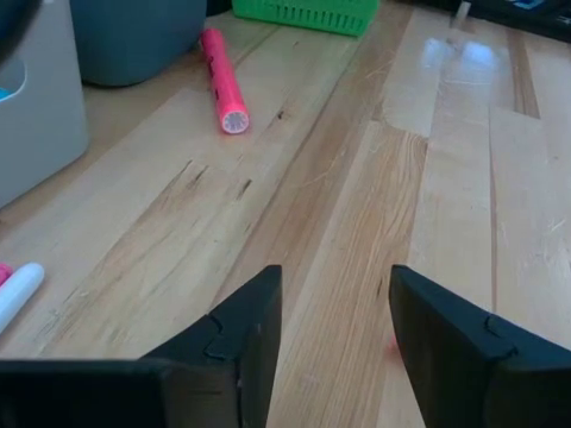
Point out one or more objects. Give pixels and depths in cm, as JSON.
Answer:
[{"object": "pink marker", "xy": [221, 83], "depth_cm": 26.1}]

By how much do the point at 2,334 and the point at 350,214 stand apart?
163 mm

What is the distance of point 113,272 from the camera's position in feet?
0.57

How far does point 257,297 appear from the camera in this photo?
0.273 feet

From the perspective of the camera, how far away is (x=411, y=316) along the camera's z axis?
88 millimetres

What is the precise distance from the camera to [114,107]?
0.837 feet

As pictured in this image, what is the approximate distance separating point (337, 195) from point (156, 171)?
103 mm

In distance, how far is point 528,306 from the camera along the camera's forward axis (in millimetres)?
183

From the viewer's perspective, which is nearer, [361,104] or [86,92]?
[86,92]

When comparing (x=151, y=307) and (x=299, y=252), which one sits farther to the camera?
(x=299, y=252)

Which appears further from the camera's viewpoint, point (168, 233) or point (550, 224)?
point (550, 224)

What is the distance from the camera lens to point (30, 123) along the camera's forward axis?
0.18 meters

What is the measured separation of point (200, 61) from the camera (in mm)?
308

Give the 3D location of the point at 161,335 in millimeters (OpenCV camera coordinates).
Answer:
(-50, 49, 156)

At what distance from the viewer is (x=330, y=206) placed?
0.707 ft

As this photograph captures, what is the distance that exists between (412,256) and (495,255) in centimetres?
4.9

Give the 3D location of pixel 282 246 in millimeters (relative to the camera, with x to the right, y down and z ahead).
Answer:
(-1, 16, 193)

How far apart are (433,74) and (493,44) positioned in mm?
131
